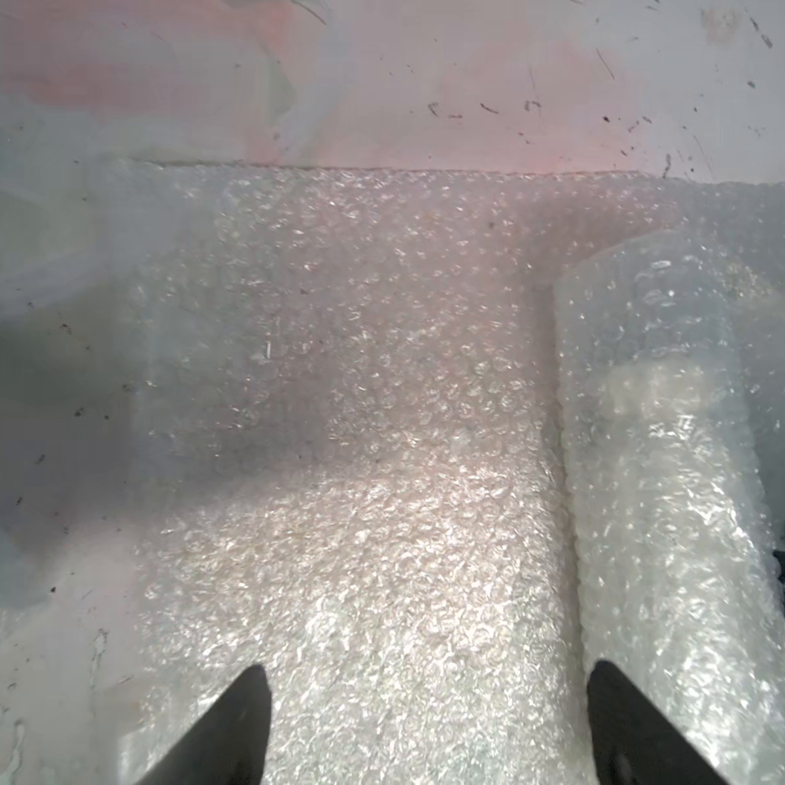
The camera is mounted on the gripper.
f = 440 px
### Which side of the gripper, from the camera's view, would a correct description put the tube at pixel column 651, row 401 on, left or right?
Right.

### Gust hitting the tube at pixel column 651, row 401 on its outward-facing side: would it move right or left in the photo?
Left.

